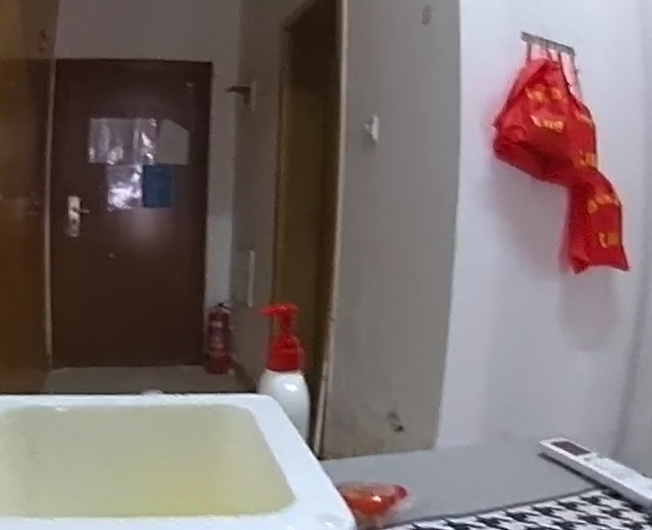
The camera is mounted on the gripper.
Prompt: Would you say point x=238, y=153 or point x=285, y=464 is farther from the camera?
Response: Point x=238, y=153

Prompt: Would you say point x=439, y=313 or point x=132, y=117 is farther from the camera?
Response: Point x=132, y=117

Prompt: Would you say point x=286, y=121 or point x=401, y=10 is farther from the camera?
Response: Point x=286, y=121

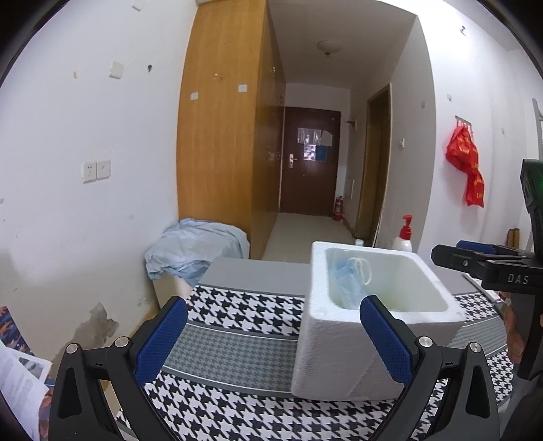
Prompt: Would you say point x=426, y=142 or point x=269, y=229 is farther from the camera?
Response: Point x=269, y=229

Prompt: Would you say point x=411, y=293 or point x=281, y=355 is farther from the camera?
Response: Point x=281, y=355

Prompt: Would you say point x=419, y=113 or point x=168, y=359 is farther from the camera?
Response: Point x=419, y=113

